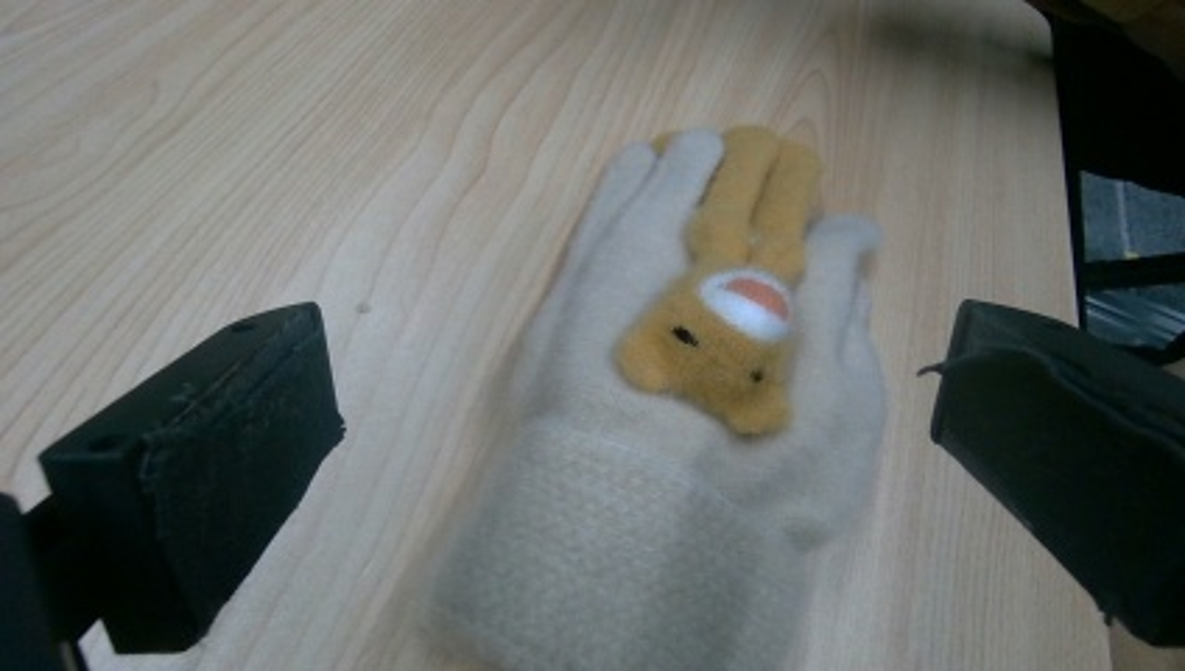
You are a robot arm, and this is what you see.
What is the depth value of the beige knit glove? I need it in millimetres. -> It's about 124 mm away.
